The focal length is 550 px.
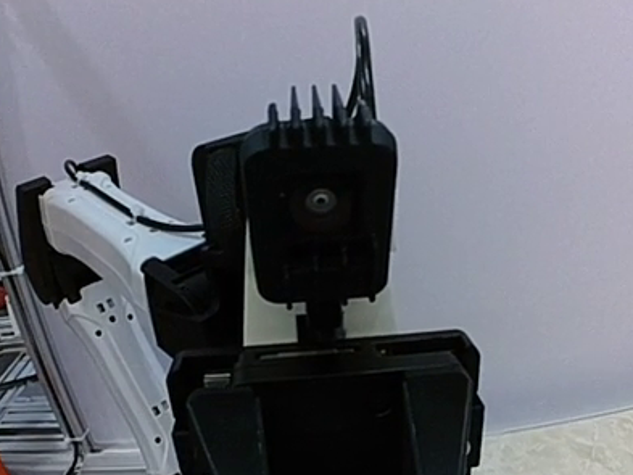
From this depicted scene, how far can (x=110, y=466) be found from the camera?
2.277 ft

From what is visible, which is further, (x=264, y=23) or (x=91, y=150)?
(x=91, y=150)

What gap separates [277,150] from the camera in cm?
11.8

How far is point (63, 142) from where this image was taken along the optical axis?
0.598 meters

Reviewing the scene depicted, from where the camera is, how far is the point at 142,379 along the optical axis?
0.466 meters

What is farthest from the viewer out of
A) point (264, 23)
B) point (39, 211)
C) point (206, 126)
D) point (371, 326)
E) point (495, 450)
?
point (495, 450)

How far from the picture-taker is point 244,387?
0.500ft

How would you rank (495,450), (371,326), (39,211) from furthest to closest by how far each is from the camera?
(495,450)
(39,211)
(371,326)

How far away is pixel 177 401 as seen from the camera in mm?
169

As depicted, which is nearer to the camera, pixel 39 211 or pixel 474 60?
pixel 39 211

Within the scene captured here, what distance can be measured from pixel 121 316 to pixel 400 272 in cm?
32.6

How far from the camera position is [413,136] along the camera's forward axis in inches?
23.23

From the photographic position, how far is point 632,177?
0.601 meters

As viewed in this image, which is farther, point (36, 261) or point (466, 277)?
point (466, 277)

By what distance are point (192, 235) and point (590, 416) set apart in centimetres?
60.7

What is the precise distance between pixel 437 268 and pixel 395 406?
1.637 ft

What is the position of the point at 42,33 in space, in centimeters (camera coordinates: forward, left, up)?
(55.8, 32.0, 23.9)

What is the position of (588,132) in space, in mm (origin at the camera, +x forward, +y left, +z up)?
(585, -316, 129)

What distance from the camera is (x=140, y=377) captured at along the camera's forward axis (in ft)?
1.530

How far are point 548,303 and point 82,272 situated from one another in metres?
0.545

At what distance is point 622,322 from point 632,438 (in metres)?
0.162

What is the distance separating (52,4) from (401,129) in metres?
0.428

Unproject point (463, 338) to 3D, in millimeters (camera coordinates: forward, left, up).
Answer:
(176, -49, -34)
